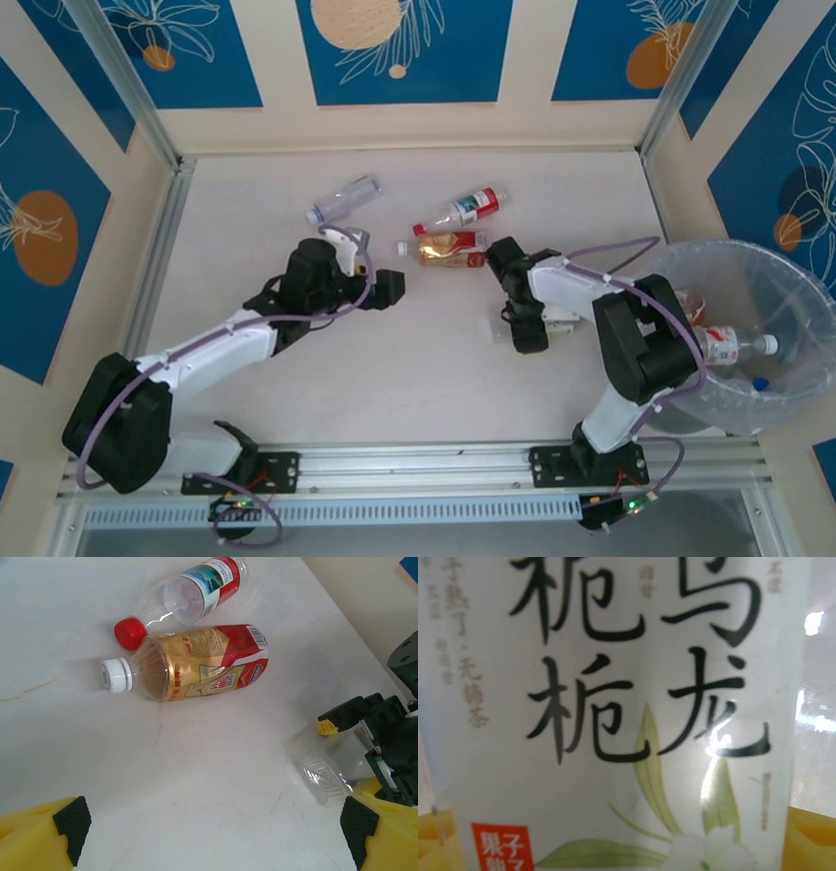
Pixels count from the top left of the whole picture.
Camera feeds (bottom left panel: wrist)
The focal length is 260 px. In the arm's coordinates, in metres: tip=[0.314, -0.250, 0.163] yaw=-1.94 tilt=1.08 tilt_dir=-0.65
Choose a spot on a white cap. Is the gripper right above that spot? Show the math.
White cap: at (115, 676)
Spot straight below the gripper: (132, 844)
Gap right in the image ≈ -0.042 m
Gap up in the image ≈ 0.122 m
Image right, in the arm's axes = (cos(yaw), sin(yaw)) = (cos(-1.94), sin(-1.94)) = (-0.361, -0.933)
Image up, in the arm's axes = (-sin(yaw), cos(yaw)) = (0.933, -0.361)
Move = gap right × image right + gap up × image up = -0.042 × (-0.361, -0.933) + 0.122 × (0.933, -0.361) = (0.129, -0.005) m
New position = tip + move = (0.314, -0.250) + (0.129, -0.005) = (0.443, -0.255) m
Distance to move = √(0.129² + (-0.005)²) = 0.129 m
Lined up (within 0.02 m)? 0.129 ≥ 0.02, so no
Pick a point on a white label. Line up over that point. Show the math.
White label: at (384, 767)
Spot straight below the gripper: (132, 844)
Gap right in the image ≈ 0.224 m
Gap up in the image ≈ 0.069 m
Image right, in the arm's axes = (cos(yaw), sin(yaw)) = (cos(-1.94), sin(-1.94)) = (-0.361, -0.933)
Image up, in the arm's axes = (-sin(yaw), cos(yaw)) = (0.933, -0.361)
Move = gap right × image right + gap up × image up = 0.224 × (-0.361, -0.933) + 0.069 × (0.933, -0.361) = (-0.016, -0.234) m
New position = tip + move = (0.314, -0.250) + (-0.016, -0.234) = (0.298, -0.484) m
Distance to move = √((-0.016)² + (-0.234)²) = 0.235 m
Lined up to begin with (within 0.02 m)? 0.235 ≥ 0.02, so no
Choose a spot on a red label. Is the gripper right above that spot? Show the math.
Red label: at (228, 576)
Spot straight below the gripper: (132, 844)
Gap right in the image ≈ 0.062 m
Gap up in the image ≈ 0.306 m
Image right, in the arm's axes = (cos(yaw), sin(yaw)) = (cos(-1.94), sin(-1.94)) = (-0.361, -0.933)
Image up, in the arm's axes = (-sin(yaw), cos(yaw)) = (0.933, -0.361)
Move = gap right × image right + gap up × image up = 0.062 × (-0.361, -0.933) + 0.306 × (0.933, -0.361) = (0.263, -0.168) m
New position = tip + move = (0.314, -0.250) + (0.263, -0.168) = (0.577, -0.418) m
Distance to move = √(0.263² + (-0.168)²) = 0.312 m
Lined up (within 0.02 m)? 0.312 ≥ 0.02, so no
